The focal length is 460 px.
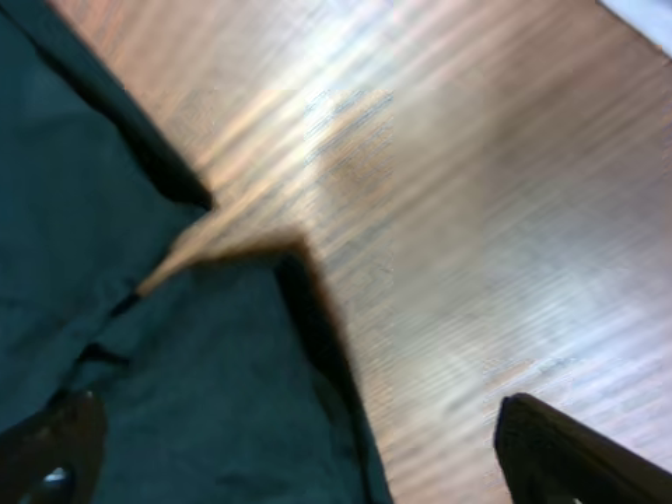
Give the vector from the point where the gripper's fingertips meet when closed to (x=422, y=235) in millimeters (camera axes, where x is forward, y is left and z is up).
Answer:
(103, -44, 41)

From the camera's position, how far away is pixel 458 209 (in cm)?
19.0

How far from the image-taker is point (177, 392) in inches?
9.44

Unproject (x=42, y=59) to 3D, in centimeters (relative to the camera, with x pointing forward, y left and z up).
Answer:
(19.7, 13.5, 8.9)

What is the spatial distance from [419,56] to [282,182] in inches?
2.95

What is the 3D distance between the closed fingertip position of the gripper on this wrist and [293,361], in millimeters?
131

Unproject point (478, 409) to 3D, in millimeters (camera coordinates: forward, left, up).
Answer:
(224, -68, -76)

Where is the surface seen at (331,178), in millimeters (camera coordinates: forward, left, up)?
(195, 2, 32)

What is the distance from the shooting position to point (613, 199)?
0.178 metres

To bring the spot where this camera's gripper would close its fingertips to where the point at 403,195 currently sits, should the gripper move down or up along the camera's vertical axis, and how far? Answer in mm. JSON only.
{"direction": "up", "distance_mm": 58}

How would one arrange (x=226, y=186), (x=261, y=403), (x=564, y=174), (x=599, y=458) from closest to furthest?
(x=599, y=458) < (x=564, y=174) < (x=226, y=186) < (x=261, y=403)

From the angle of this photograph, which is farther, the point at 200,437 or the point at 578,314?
the point at 200,437

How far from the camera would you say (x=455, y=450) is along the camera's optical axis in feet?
0.774

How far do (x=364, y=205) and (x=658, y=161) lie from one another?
0.107m

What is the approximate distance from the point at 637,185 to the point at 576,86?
4.4cm

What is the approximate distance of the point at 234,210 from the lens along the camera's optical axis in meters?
0.210

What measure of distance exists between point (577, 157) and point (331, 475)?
193mm

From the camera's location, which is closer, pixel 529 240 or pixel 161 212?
pixel 529 240

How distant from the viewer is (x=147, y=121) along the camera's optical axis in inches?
7.91

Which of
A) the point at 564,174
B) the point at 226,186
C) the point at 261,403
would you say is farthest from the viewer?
the point at 261,403

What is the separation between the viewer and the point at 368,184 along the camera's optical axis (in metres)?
0.193

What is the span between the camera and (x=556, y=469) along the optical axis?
78 mm

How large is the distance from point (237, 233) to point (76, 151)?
0.087 meters

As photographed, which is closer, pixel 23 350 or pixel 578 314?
pixel 578 314

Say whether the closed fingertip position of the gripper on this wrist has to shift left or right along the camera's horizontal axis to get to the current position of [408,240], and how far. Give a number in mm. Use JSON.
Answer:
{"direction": "right", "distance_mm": 38}

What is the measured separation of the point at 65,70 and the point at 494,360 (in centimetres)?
23.9

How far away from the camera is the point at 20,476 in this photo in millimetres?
64
